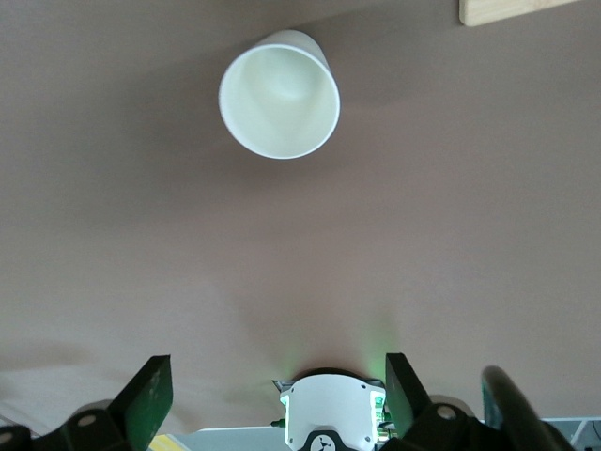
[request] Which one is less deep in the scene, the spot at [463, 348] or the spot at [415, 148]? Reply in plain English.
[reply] In the depth comparison of the spot at [463, 348] and the spot at [415, 148], the closer one is the spot at [415, 148].
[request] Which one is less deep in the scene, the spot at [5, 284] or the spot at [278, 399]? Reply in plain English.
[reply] In the depth comparison of the spot at [5, 284] and the spot at [278, 399], the closer one is the spot at [5, 284].
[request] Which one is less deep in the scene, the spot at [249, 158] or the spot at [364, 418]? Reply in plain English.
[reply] In the depth comparison of the spot at [249, 158] and the spot at [364, 418], the closer one is the spot at [249, 158].
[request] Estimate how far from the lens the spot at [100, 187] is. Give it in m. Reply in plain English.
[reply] In camera coordinates, the spot at [100, 187] has a depth of 0.38 m.
